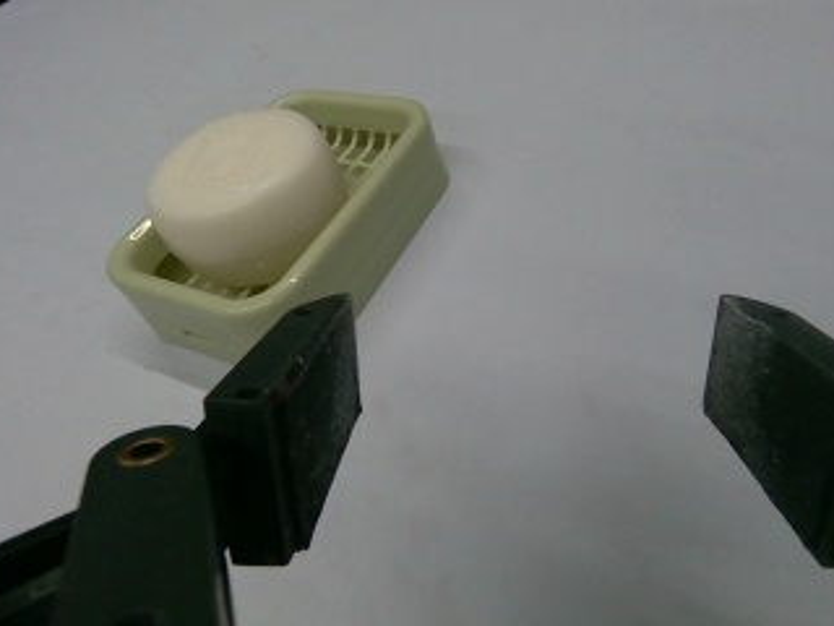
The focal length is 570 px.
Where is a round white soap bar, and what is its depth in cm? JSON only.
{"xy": [246, 189], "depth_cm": 17.9}
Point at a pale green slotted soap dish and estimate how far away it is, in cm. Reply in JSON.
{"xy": [394, 165], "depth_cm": 20.9}
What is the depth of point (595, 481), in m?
0.155
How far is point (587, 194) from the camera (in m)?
0.227
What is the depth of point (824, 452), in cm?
7.4
